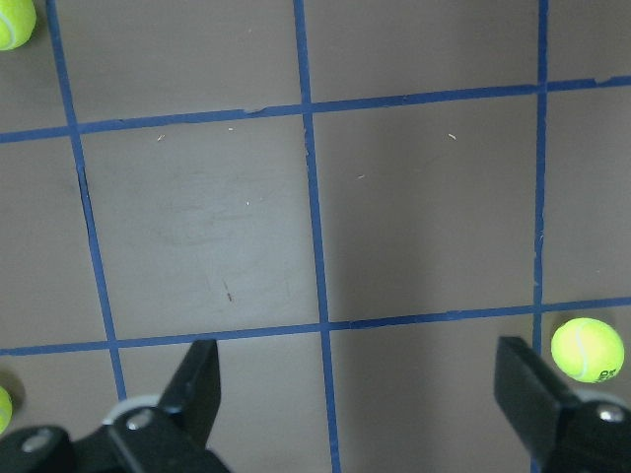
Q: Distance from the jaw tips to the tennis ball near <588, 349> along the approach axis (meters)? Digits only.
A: 0.289
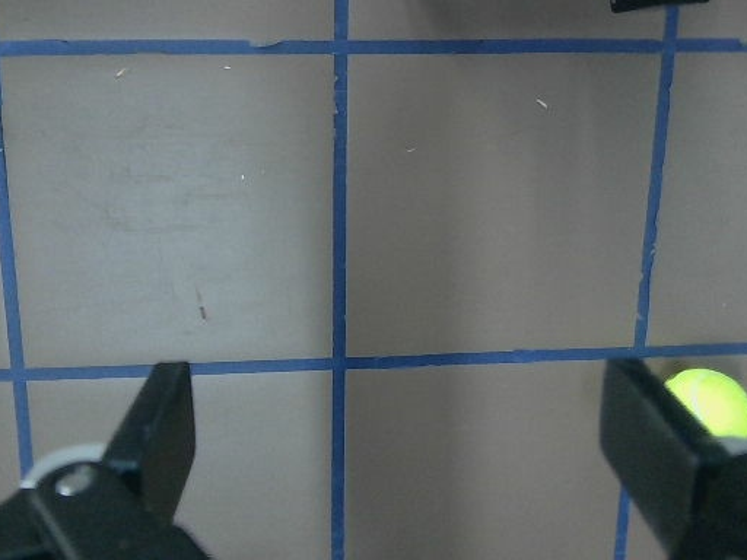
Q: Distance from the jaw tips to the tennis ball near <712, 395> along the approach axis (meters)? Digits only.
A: 0.319
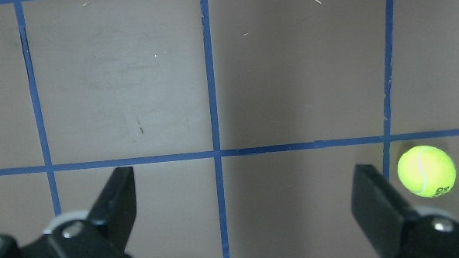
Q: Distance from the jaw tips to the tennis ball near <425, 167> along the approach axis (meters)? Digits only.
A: 0.289
